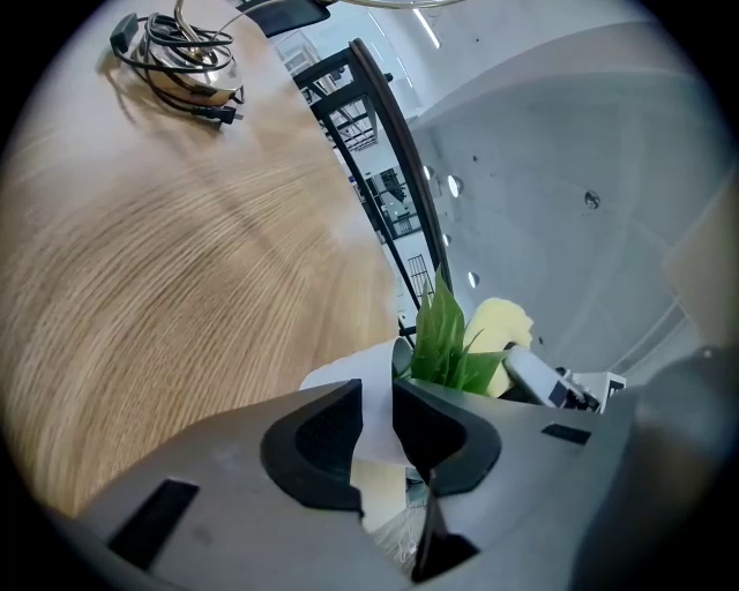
So is the surface at (223,363) further from the camera than 0.03 metres, would you say?
(1) Yes
(2) No
Answer: 1
If I'm looking through this camera, how far away is the surface at (328,209)?
(1) 0.05 metres
(2) 0.17 metres
(3) 0.09 metres
(4) 0.31 metres
Answer: 4
which one closer to camera, the surface at (240,380) or the surface at (413,278)?
(1) the surface at (413,278)
(2) the surface at (240,380)
Answer: 2
The surface at (460,267) or the surface at (374,148), farther from camera?
(1) the surface at (460,267)
(2) the surface at (374,148)
Answer: 1
need distance the surface at (240,380) to the surface at (374,148)
(1) 4.94 metres
(2) 7.37 metres
(3) 10.99 metres
Answer: 2
In this picture, how far from the camera is the surface at (454,219)?
(1) 2.99 metres
(2) 4.25 metres
(3) 6.04 metres
Answer: 3
What distance is there between the surface at (413,278) and the surface at (328,209)?
(1) 2.82 metres
(2) 7.24 metres
(3) 4.52 metres
(4) 1.76 metres
Answer: 2
Estimate, in the real 3D scene, the distance from the surface at (454,219) to the surface at (460,267).
(1) 1.03 metres
(2) 1.89 metres
(3) 6.38 metres
(4) 3.47 metres
Answer: 2
